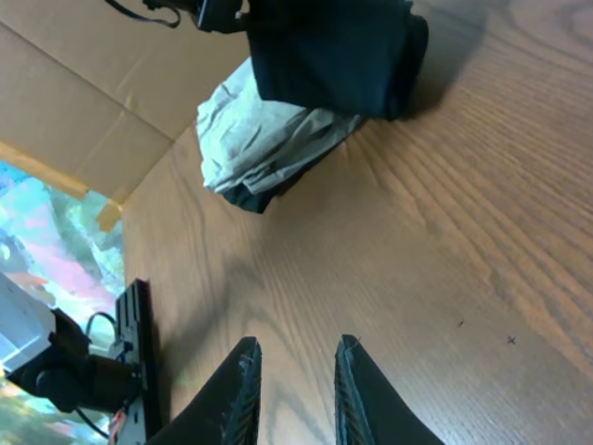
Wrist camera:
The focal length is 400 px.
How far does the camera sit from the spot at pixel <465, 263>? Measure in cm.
Estimated at 33.4 cm.
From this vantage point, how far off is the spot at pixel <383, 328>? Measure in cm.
Depth: 35.5 cm.
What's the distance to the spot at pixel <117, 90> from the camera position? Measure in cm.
Close to 84.5 cm.
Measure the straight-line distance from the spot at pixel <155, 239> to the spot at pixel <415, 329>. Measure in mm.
Around 563 mm, point to point.
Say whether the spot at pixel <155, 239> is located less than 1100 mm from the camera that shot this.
yep
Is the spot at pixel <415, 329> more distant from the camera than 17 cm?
yep
